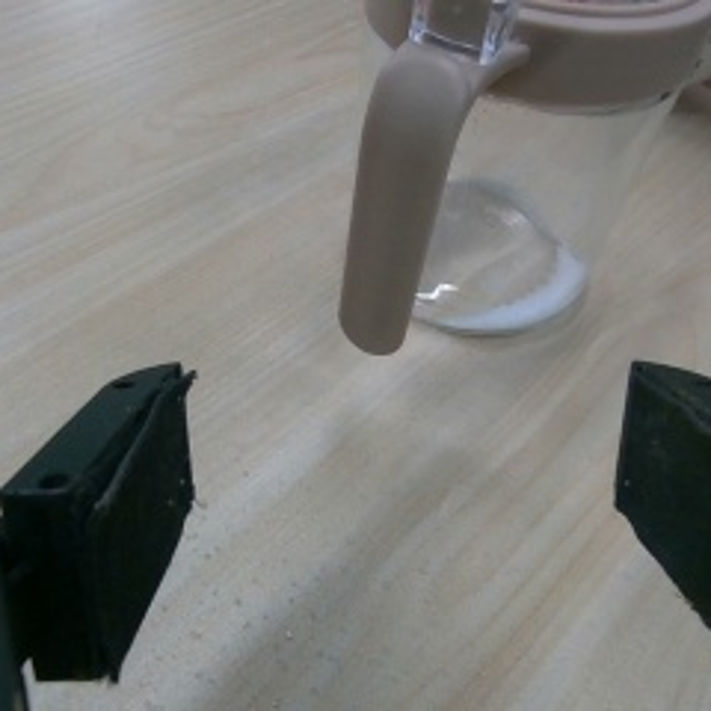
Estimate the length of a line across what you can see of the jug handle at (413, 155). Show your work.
True size ≈ 6.2 cm
Edge pixels: (340, 320), (457, 57)
Size in the image = √((457 − 340)² + (320 − 57)²) = 288 px
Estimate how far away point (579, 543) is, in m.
0.153
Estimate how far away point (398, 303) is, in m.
0.141
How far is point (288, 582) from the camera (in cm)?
14.2
